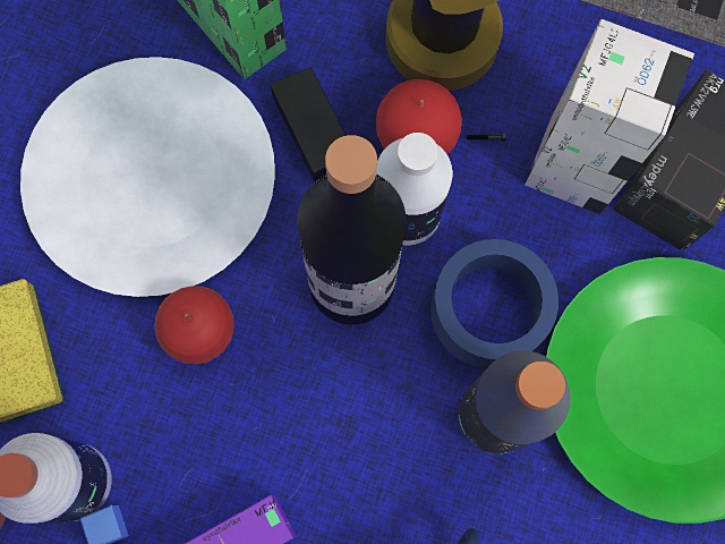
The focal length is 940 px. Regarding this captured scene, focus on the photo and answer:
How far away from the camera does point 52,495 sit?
2.210 ft

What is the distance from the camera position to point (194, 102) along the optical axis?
0.865 m

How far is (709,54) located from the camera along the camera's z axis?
0.893 m

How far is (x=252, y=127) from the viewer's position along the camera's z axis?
33.59 inches

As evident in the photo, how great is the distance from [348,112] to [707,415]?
0.416 metres

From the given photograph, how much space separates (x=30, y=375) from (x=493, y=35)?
0.503m

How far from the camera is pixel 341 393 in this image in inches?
31.90

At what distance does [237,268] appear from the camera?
0.837 metres

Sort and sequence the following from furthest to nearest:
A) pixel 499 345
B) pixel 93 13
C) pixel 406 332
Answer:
pixel 93 13
pixel 406 332
pixel 499 345

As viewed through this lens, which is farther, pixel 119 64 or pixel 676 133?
pixel 119 64

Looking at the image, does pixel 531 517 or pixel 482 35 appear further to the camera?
pixel 482 35

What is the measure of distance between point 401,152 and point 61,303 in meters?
0.339

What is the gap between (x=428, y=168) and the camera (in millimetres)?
706

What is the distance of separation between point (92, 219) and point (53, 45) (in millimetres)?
180

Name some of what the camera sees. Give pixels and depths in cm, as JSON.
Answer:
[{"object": "plate", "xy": [147, 177], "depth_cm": 85.3}, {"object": "cube", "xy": [104, 526], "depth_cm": 75.5}, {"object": "box", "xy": [608, 116], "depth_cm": 68.0}]

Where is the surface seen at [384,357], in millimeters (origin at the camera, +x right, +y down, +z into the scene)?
(19, 74, 818)

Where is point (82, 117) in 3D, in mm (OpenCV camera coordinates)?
(-256, -141, 859)

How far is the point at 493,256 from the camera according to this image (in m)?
0.799
